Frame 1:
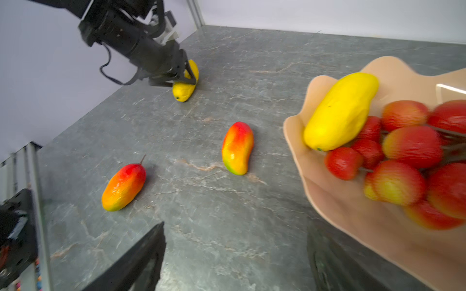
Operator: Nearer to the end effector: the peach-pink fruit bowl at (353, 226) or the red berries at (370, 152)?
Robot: the peach-pink fruit bowl
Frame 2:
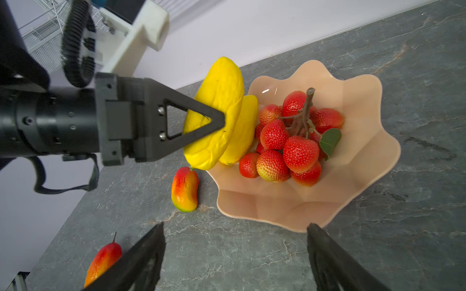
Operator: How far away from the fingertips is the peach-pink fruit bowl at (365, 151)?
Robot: 172mm
